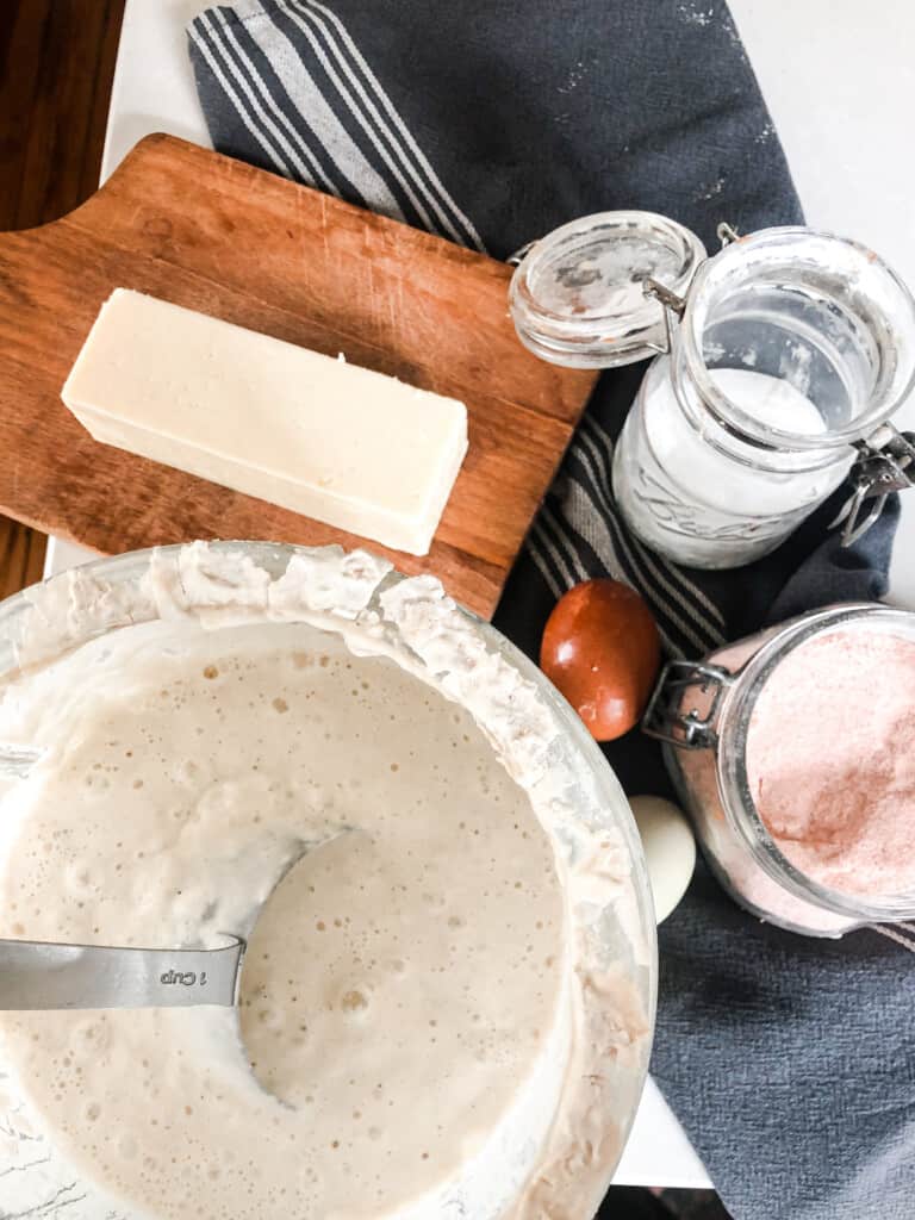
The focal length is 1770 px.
Planning a pinch grasp on the glass jar lid at column 602, row 287: how wide is it?
Looks like 7.3 centimeters.
Does the brown egg at column 603, row 654 have a width larger than 2.3 centimeters? Return a boolean.
True
